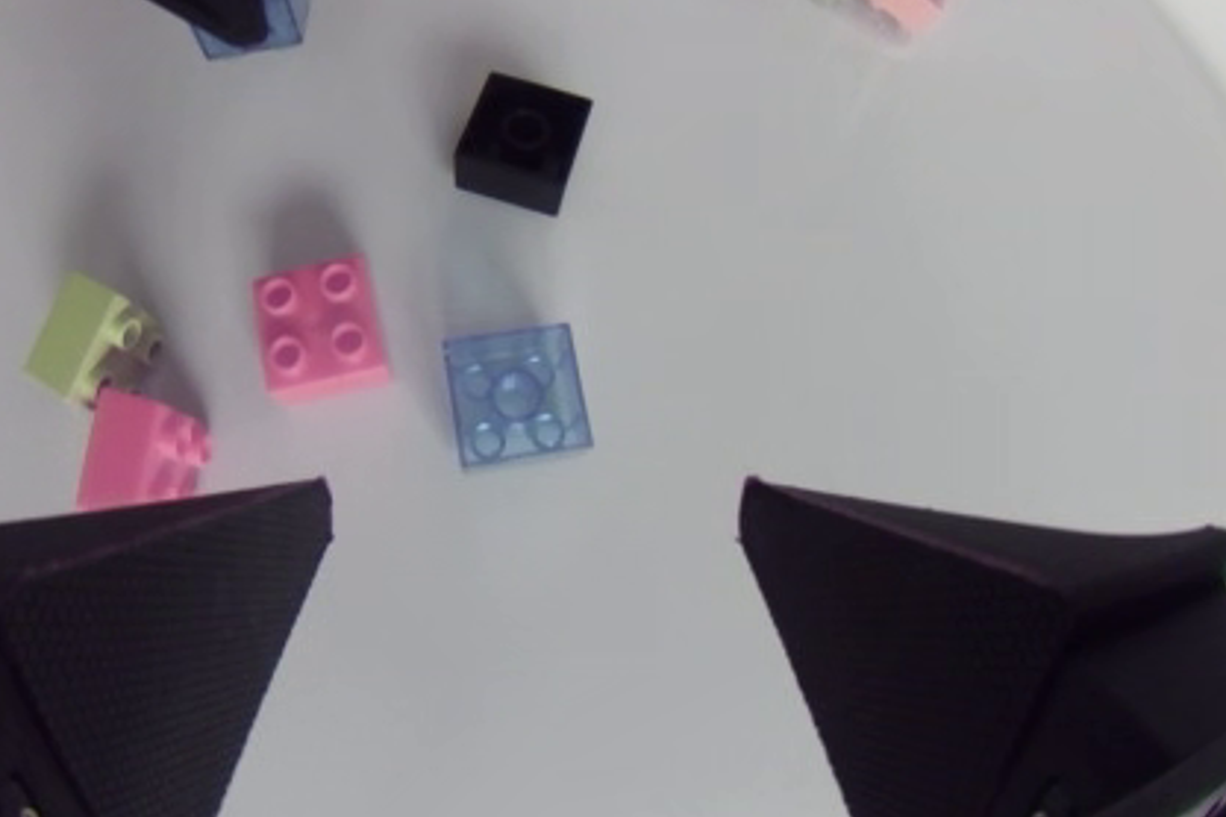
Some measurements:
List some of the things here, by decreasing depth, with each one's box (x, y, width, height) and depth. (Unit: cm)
- black toy brick: [456, 73, 135, 144], 18.5 cm
- pink toy brick: [253, 256, 138, 147], 16.2 cm
- light green toy brick: [26, 273, 136, 133], 14.3 cm
- pink toy brick: [76, 388, 136, 123], 13.7 cm

